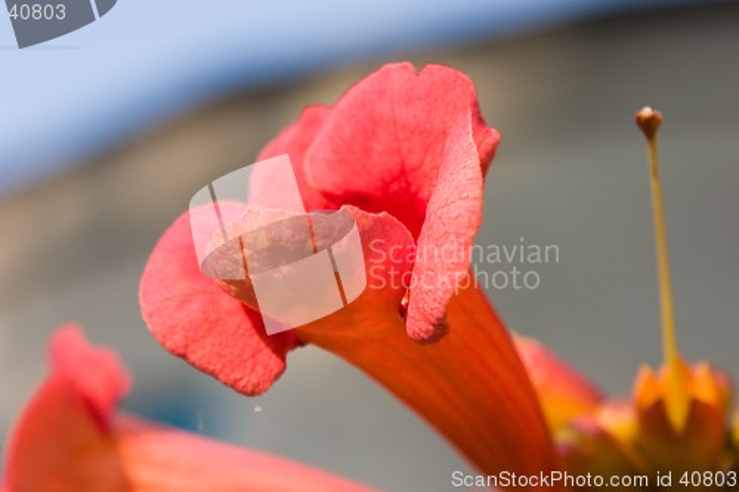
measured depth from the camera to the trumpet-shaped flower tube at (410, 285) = 0.18 m.
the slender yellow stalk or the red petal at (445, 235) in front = The red petal.
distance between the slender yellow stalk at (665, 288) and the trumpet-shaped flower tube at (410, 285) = 0.05 m.
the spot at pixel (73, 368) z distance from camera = 0.24 m.
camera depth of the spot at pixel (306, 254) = 0.18 m.
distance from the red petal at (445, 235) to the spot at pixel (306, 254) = 0.02 m.
